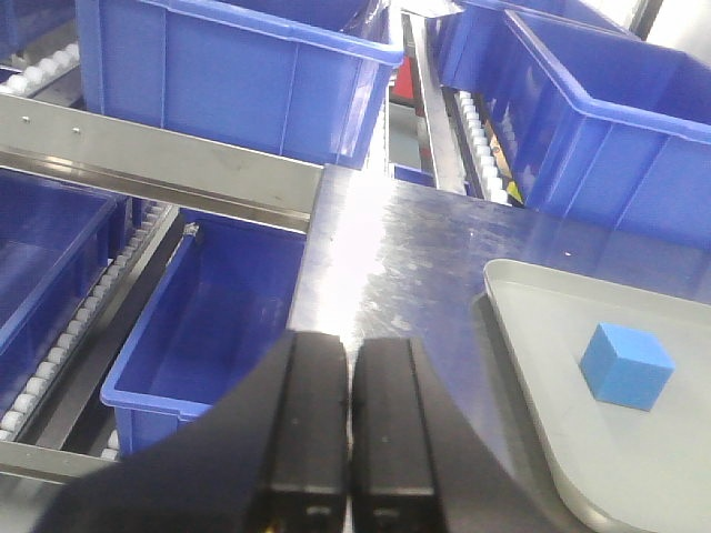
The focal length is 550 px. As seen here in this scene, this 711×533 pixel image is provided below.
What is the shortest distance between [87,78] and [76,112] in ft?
0.13

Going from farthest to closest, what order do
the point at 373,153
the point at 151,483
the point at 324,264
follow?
the point at 373,153 → the point at 324,264 → the point at 151,483

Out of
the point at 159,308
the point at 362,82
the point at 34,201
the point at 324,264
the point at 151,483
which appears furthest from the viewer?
the point at 34,201

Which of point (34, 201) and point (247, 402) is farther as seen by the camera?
point (34, 201)

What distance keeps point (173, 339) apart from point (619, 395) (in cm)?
83.1

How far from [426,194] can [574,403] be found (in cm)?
30.1

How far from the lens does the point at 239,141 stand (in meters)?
0.60

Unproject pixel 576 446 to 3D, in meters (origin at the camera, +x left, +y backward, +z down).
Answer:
(-0.121, -0.291, 0.106)

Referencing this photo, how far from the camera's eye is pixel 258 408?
0.272ft

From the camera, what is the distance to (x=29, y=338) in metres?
0.87

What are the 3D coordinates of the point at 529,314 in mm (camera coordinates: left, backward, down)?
(-134, -400, 51)

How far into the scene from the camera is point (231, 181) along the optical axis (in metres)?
0.62

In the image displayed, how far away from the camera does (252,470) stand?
68mm

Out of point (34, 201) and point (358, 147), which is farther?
point (34, 201)

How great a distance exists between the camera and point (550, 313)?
40.8 cm

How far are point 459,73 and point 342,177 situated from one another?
0.51 meters

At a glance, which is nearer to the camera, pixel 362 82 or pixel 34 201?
pixel 362 82

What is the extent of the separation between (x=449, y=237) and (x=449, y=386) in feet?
0.67

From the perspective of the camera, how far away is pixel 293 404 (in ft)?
0.29

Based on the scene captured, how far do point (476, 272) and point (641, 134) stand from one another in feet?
0.90

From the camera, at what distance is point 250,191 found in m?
0.63

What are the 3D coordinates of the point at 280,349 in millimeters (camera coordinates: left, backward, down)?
(12, -104, 20)

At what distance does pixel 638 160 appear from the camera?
59.3 cm
